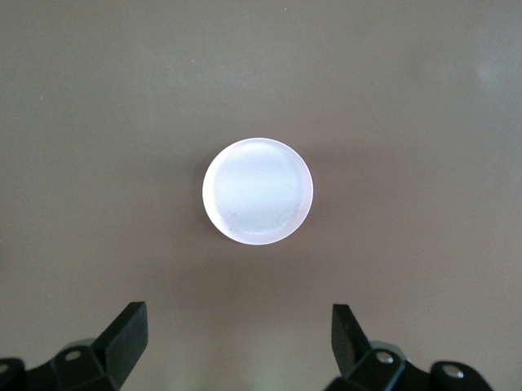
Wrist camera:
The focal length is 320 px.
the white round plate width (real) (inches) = 7
